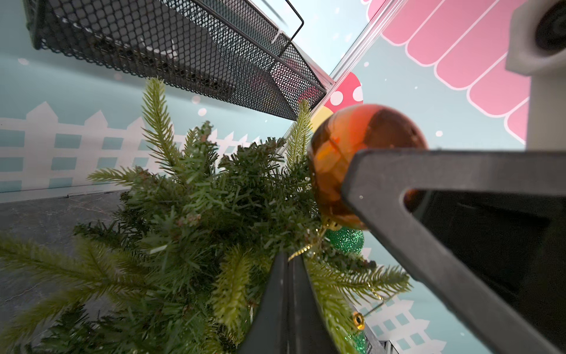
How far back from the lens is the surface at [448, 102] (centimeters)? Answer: 53.0 centimeters
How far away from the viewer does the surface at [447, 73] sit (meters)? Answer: 0.529 meters
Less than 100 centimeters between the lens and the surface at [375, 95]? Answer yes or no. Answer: Yes
